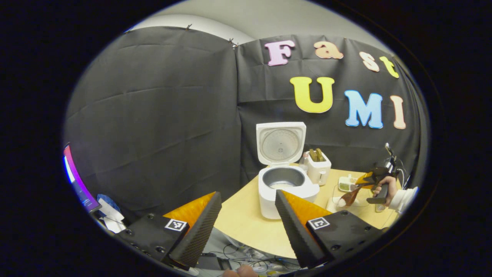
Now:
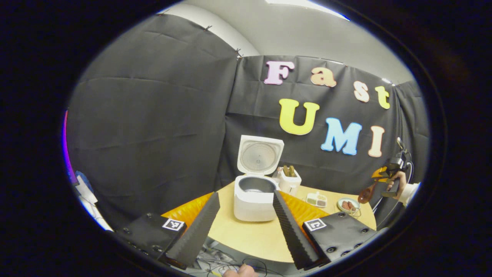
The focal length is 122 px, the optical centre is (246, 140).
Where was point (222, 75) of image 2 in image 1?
[222, 67]
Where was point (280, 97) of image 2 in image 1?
[290, 76]
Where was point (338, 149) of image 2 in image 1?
[364, 123]
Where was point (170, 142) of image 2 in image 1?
[185, 145]
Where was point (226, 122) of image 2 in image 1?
[240, 113]
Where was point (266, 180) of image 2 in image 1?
[293, 169]
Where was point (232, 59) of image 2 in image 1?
[228, 50]
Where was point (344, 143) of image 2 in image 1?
[369, 116]
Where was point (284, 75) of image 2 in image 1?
[287, 54]
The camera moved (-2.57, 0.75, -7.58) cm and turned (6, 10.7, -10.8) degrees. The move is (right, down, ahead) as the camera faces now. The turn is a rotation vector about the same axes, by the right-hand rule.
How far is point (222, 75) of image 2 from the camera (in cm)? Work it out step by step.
In image 1: (222, 67)
Lens distortion: too large to triangulate
Estimated depth ~ 108.1 cm
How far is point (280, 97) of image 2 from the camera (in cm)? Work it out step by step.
In image 1: (290, 76)
Lens distortion: too large to triangulate
Estimated depth ~ 107.4 cm
